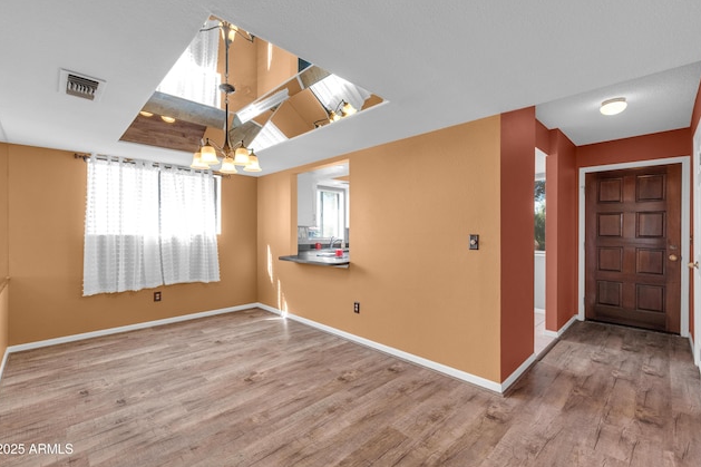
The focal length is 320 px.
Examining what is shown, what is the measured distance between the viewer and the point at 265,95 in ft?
10.3

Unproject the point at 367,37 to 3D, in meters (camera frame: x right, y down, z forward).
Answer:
(0.08, -0.95, 1.56)

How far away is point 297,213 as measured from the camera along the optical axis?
15.7 feet

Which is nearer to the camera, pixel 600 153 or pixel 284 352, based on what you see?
pixel 284 352

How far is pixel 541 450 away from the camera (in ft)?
6.25

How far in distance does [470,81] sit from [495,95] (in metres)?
0.30

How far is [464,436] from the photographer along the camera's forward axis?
6.70ft

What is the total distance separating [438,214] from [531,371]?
1.68 meters

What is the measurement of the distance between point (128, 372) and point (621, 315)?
5771 millimetres

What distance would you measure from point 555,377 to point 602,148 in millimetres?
3237

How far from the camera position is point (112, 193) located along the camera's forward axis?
157 inches

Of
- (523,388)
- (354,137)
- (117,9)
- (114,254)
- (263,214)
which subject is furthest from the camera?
(263,214)

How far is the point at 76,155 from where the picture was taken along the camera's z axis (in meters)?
3.78

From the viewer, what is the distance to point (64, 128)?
2.96 meters

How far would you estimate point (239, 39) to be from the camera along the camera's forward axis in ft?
11.5

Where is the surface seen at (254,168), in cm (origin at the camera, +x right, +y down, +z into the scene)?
(-90, -60, 302)

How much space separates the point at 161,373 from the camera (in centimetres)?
295

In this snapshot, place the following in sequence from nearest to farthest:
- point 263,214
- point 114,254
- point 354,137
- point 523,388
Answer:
1. point 523,388
2. point 354,137
3. point 114,254
4. point 263,214

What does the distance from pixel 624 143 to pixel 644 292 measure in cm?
193

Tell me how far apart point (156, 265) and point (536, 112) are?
489 centimetres

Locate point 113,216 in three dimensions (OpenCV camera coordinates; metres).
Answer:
(-2.93, -0.21, 3.99)

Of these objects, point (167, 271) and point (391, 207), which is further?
point (167, 271)

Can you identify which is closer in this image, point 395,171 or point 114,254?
point 395,171
